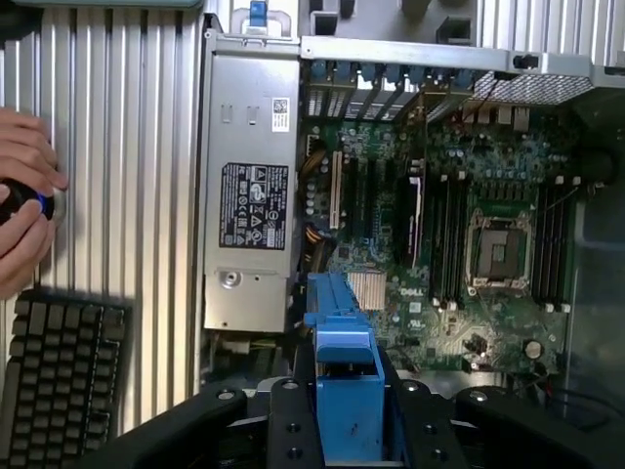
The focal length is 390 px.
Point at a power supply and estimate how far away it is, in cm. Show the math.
Position in the image: (249, 205)
Opposite edges: (250, 44), (250, 330)
Size in pixels = 330 − 44 = 286 px
True size ≈ 21.6 cm
Distance = focal length × true size / size in pixels = 390 × 21.6 / 286 = 29.5 cm
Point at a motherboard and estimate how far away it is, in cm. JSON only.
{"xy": [469, 235], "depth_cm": 44.8}
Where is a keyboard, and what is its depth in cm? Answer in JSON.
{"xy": [59, 371], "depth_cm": 42.9}
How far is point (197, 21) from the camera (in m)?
0.443
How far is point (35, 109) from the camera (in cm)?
45.0
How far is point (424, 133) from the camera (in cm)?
37.6
